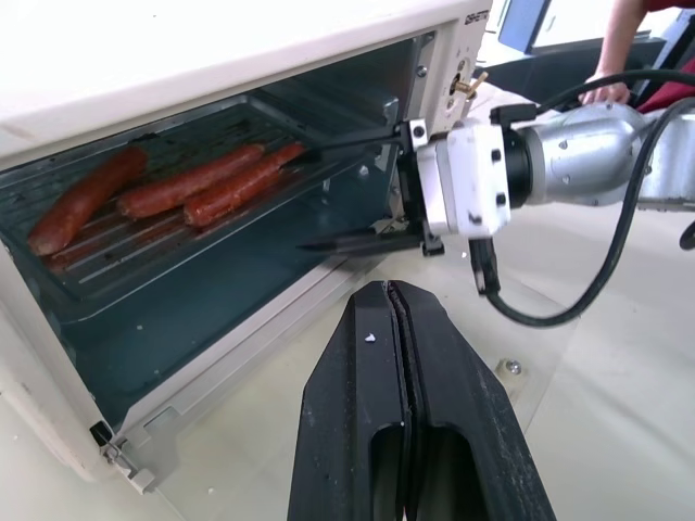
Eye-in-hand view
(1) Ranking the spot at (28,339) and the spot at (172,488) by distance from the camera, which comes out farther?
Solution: spot at (172,488)
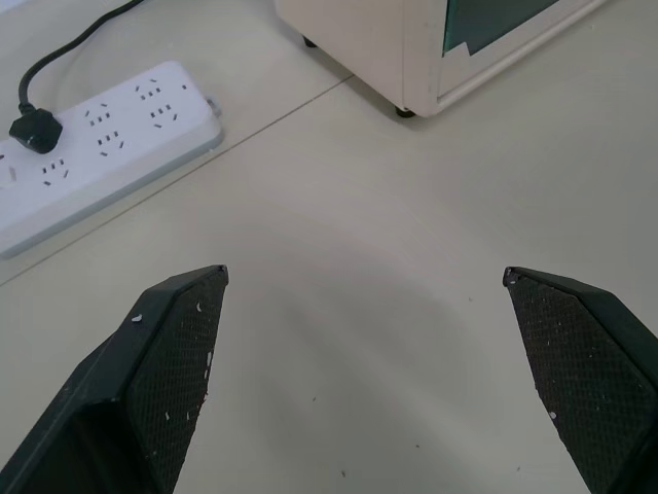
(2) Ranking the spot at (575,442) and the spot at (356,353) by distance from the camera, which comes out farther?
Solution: spot at (356,353)
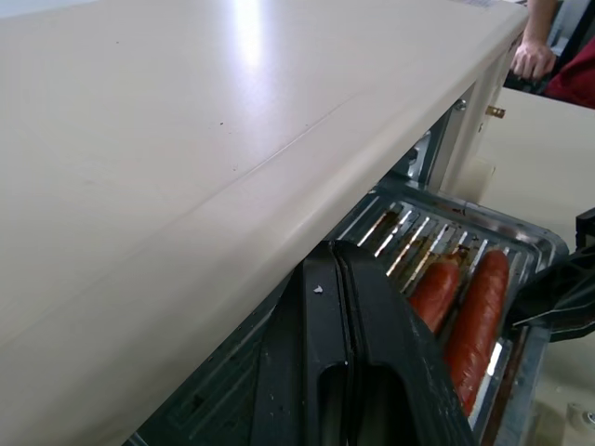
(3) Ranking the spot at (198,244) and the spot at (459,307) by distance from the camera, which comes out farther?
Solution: spot at (459,307)
